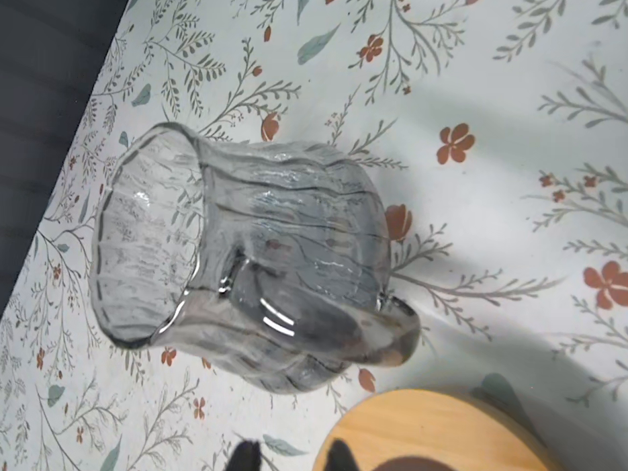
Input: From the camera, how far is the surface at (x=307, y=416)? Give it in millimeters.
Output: 219 millimeters
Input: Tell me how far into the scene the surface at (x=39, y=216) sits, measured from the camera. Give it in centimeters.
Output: 52 centimeters
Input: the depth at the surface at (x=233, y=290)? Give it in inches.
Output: 5 inches
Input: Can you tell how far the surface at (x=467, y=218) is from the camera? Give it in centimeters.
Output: 18 centimeters
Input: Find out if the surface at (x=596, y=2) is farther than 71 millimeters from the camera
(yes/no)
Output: yes
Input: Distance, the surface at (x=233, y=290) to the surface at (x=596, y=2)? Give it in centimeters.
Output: 16 centimeters
